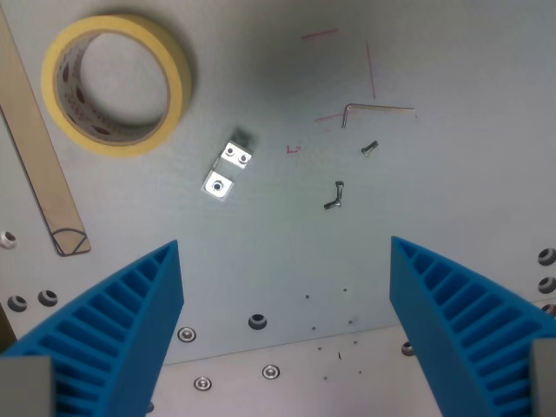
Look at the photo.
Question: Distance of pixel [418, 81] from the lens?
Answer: Roughly 32.9 cm from the viewpoint.

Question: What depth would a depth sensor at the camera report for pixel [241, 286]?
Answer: Close to 38.9 cm.

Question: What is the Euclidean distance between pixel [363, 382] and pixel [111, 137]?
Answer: Straight line: 27.2 cm.

